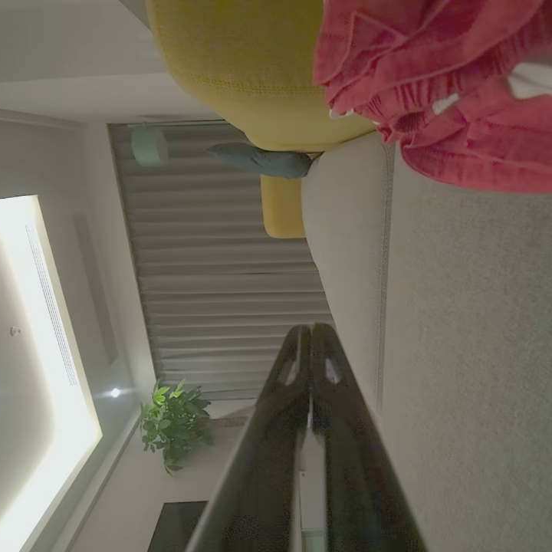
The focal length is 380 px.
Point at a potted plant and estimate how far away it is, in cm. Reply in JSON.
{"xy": [175, 434], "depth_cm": 358.3}
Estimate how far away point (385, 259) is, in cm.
63.6
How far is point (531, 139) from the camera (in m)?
0.150
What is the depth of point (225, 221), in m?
3.840
